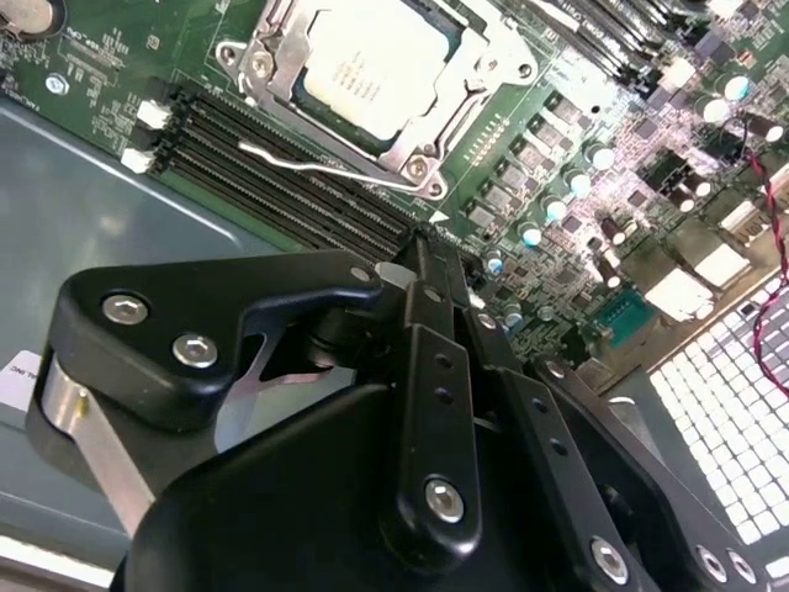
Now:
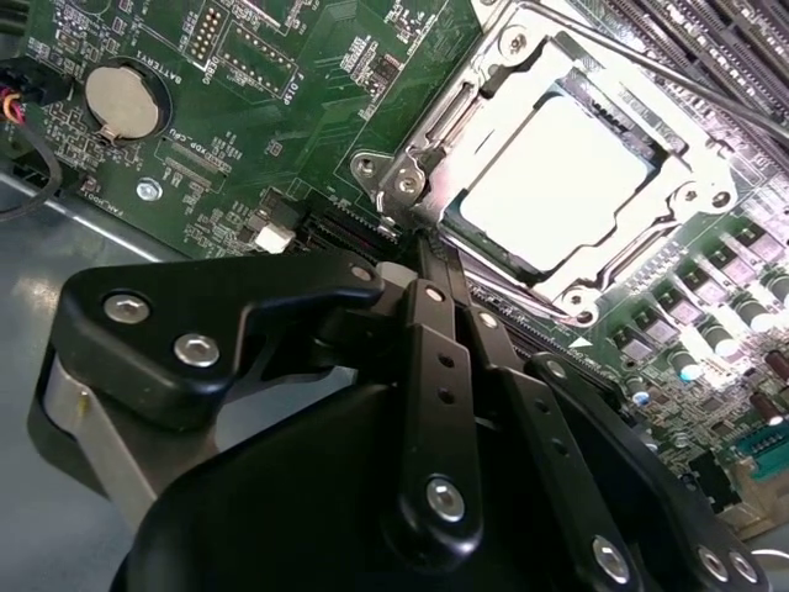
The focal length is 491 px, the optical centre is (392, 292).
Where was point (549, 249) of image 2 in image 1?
[384, 121]
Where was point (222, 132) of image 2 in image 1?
[109, 29]
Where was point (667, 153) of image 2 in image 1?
[464, 26]
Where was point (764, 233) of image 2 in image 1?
[563, 99]
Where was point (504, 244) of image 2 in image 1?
[347, 116]
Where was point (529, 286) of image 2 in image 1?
[377, 157]
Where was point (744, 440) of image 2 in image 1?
[601, 312]
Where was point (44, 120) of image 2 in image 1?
out of view
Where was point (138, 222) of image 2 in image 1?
[53, 116]
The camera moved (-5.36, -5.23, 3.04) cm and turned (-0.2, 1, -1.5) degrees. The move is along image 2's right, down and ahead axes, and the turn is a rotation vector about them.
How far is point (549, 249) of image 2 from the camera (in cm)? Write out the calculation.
Same point in image 1: (384, 121)
Lens distortion: small
Corrected for the turn = (384, 121) rotated by (0.2, -1, 1.5) degrees = (380, 119)
Shift in x = 380 − 549 = -169 px
Pixels from centre = 380 − 392 = -12 px
Depth = (focal length × move right − pixels from centre × move ahead) / shift = (491 × (-5.36) − (-12) × 3.04) / (-169) = (-2631.76 − (-36.48)) / (-169) = -2595.28 / (-169) = 15.4 cm
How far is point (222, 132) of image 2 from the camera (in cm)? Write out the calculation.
Same point in image 1: (109, 29)
Lens distortion: small
Corrected for the turn = (109, 29) rotated by (0.2, -1, 1.5) degrees = (104, 17)
Shift in x = 104 − 222 = -118 px
Pixels from centre = 104 − 392 = -288 px
Depth = (focal length × move right − pixels from centre × move ahead) / shift = (491 × (-5.36) − (-288) × 3.04) / (-118) = (-2631.76 − (-875.52)) / (-118) = -1756.24 / (-118) = 14.9 cm
